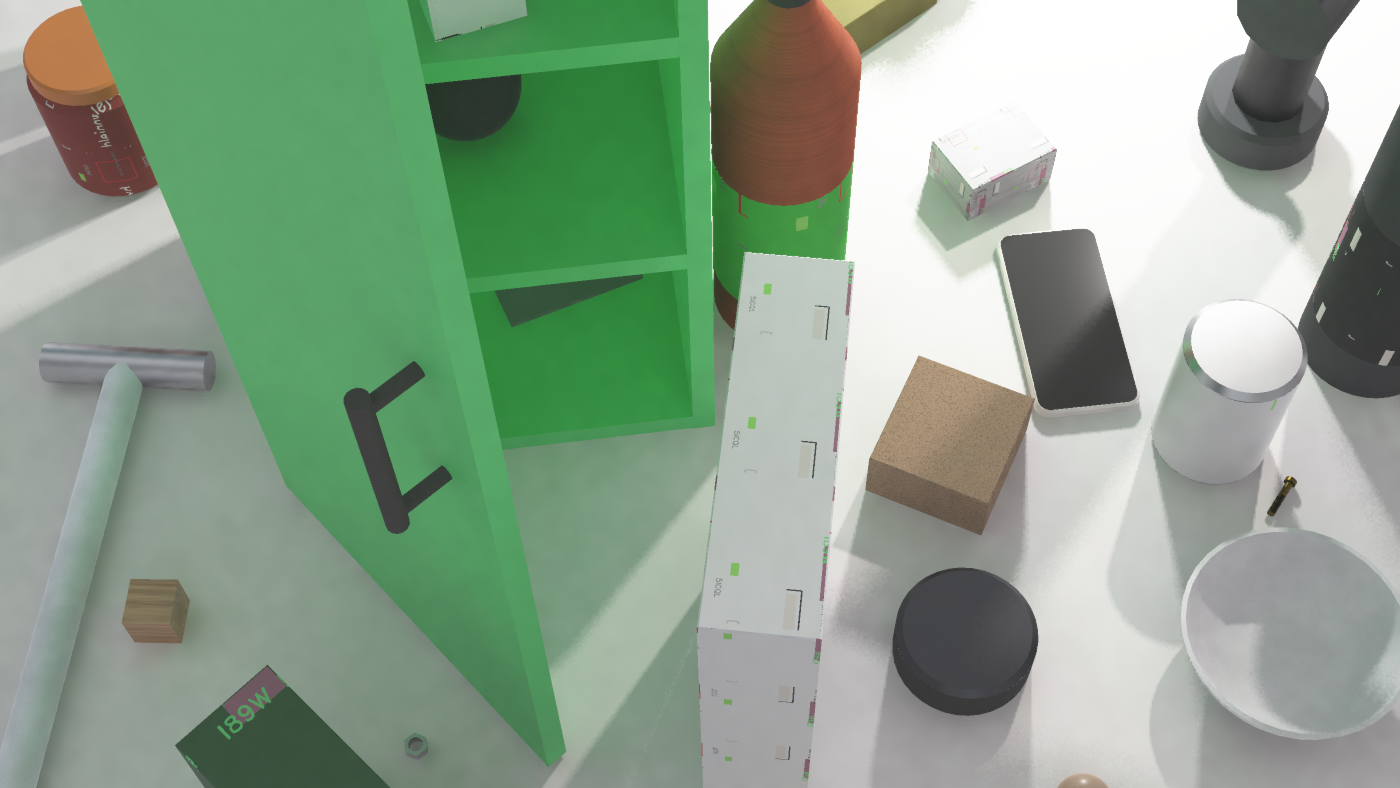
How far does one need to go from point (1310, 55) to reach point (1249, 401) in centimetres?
26.2

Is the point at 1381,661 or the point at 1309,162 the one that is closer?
the point at 1381,661

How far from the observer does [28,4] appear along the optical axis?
1.44 m

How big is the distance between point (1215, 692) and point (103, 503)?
0.69 m

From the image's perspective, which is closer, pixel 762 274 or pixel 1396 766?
pixel 762 274

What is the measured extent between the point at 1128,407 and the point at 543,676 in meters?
0.45

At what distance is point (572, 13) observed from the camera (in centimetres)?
92.5

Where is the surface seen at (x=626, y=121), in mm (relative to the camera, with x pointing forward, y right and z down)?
(1121, -44, -162)

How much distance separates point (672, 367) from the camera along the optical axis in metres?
1.24

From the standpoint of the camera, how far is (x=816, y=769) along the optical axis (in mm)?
1114

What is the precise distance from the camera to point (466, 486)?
2.751ft

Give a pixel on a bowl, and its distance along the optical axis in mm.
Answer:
[1294, 633], 1150 mm

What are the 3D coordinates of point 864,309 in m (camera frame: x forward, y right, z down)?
(1.283, 0.112, -0.057)

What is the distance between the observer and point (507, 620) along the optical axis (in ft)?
3.11

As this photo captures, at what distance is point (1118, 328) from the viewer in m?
1.26

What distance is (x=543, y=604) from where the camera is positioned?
3.846 ft

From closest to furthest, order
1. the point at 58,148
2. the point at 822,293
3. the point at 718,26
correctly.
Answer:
the point at 822,293 < the point at 58,148 < the point at 718,26

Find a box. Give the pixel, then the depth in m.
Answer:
(949, 444), 1.179 m

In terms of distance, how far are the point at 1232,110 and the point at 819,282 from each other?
52.9 centimetres
